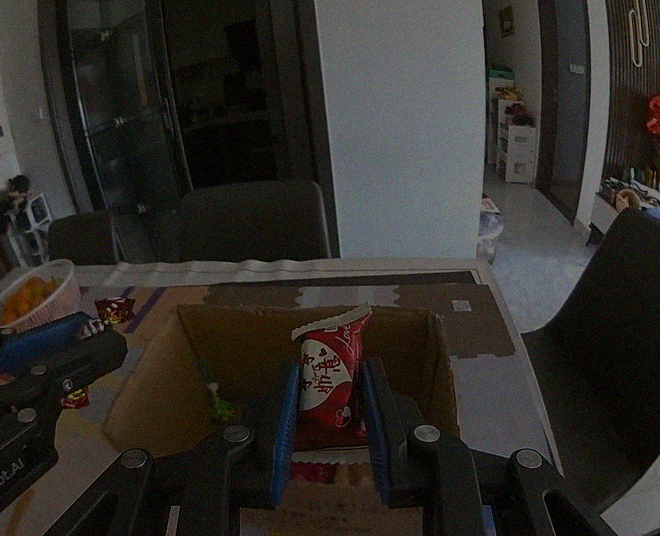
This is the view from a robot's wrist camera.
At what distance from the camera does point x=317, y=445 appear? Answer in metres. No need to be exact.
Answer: 0.10
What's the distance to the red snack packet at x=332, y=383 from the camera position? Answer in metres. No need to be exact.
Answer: 0.10
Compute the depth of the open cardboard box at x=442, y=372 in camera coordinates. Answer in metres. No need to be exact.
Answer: 0.22
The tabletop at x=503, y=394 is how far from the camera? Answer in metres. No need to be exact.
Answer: 0.34
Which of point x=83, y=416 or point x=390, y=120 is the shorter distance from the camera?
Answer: point x=83, y=416
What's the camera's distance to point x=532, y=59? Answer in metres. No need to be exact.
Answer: 2.44
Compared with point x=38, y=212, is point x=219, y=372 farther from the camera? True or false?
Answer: False
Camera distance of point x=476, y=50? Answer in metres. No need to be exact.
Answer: 0.97
